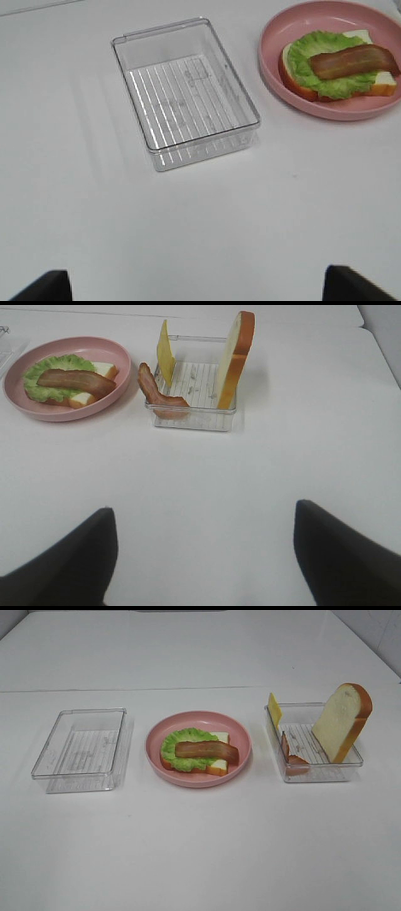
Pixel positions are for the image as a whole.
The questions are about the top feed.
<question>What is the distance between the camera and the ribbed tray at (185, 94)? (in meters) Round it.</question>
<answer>0.56 meters.</answer>
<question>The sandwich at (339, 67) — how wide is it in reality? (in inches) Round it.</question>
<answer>6 inches.</answer>
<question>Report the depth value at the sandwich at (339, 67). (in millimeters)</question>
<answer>536 millimeters.</answer>
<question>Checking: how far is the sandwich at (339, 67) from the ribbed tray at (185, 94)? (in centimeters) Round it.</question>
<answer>20 centimeters.</answer>
